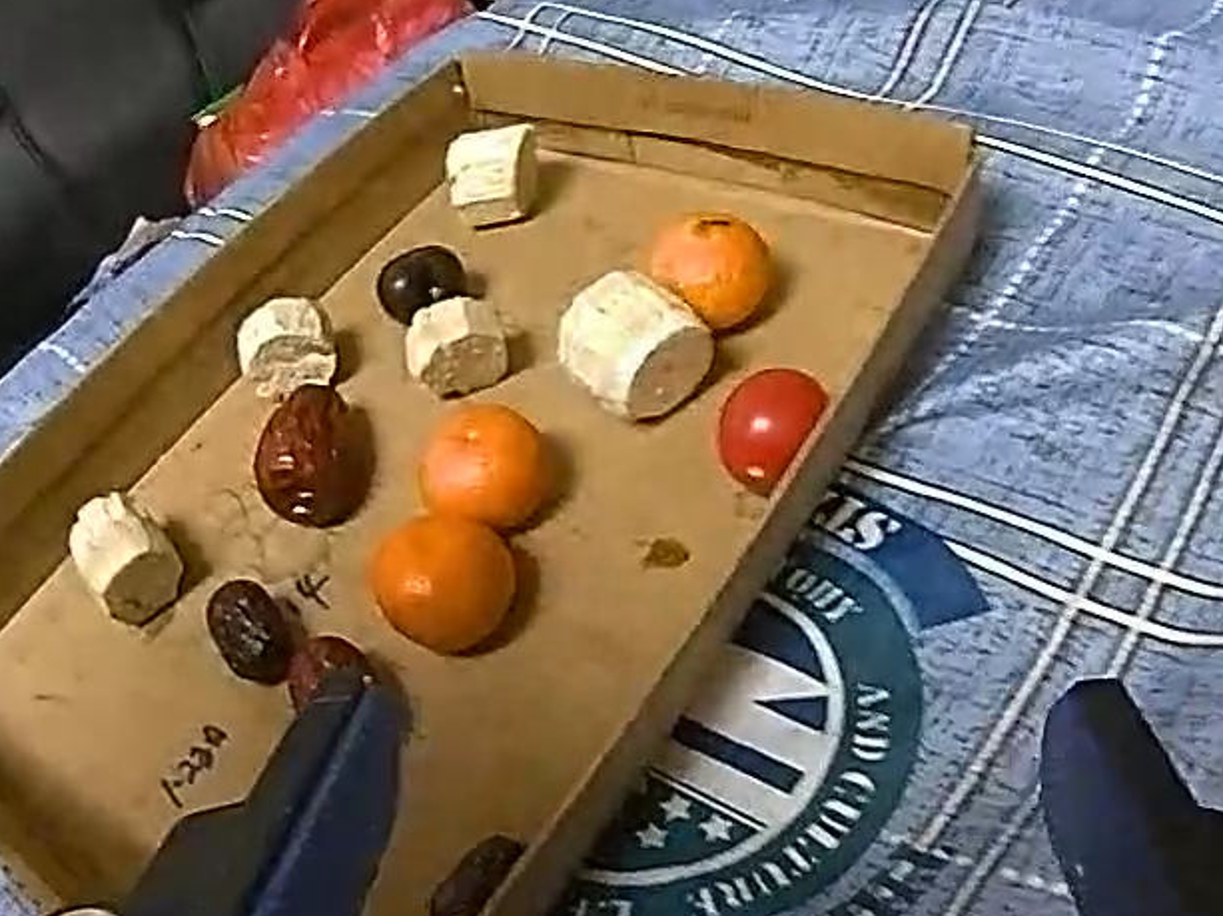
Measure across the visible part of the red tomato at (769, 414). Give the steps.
True size ≈ 3.1 cm
Edge pixels: (729, 476), (799, 371)
Apparent size = √((799 − 729)² + (476 − 371)²) = 126 px
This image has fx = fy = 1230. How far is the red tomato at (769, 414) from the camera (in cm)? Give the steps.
Distance from the camera = focal length × true size / apparent size = 1230 × 3.1 / 126 = 30.3 cm
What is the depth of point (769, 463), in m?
0.295
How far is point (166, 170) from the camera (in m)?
1.078
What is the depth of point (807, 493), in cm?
28.6
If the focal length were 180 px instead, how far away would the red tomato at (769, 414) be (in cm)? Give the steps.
Distance from the camera = focal length × true size / apparent size = 180 × 3.1 / 126 = 4.4 cm
